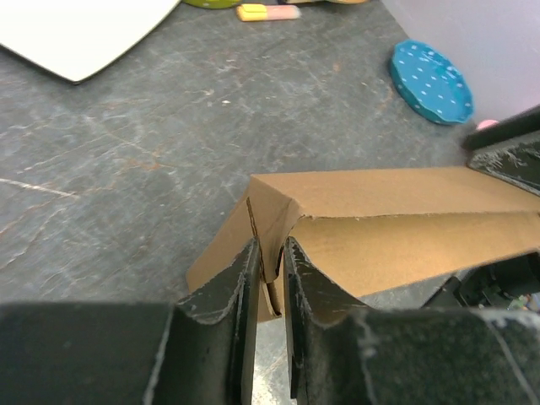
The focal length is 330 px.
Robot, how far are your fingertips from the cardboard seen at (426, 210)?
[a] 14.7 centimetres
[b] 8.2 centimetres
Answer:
[b]
